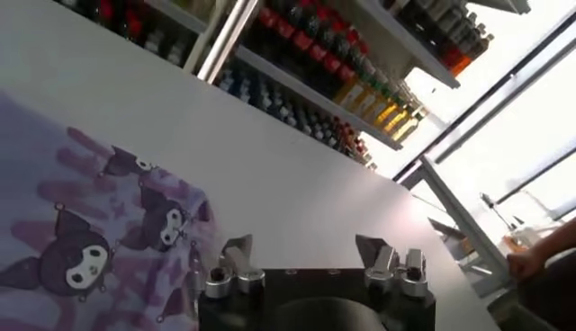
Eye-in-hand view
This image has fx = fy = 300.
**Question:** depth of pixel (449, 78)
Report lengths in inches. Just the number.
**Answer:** 48.2

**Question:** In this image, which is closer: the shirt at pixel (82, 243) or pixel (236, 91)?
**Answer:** shirt at pixel (82, 243)

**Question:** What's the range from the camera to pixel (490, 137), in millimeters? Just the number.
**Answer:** 2557

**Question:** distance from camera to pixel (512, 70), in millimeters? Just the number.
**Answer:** 1114

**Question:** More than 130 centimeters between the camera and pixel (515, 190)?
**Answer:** yes

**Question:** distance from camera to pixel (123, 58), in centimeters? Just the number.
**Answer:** 39.2

